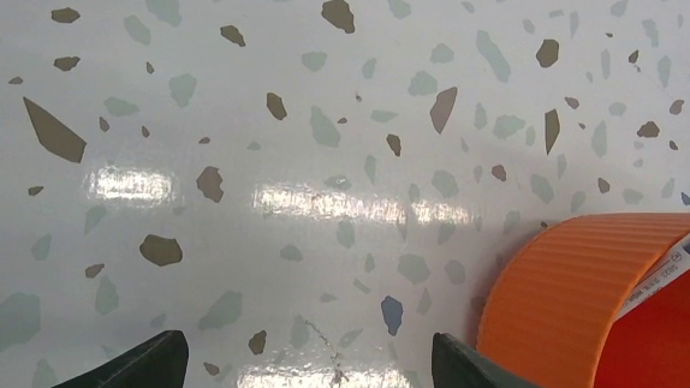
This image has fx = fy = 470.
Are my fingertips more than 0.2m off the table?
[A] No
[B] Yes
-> [A] No
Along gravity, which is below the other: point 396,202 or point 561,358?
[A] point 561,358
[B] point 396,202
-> [B] point 396,202
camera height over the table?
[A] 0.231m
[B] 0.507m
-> [A] 0.231m
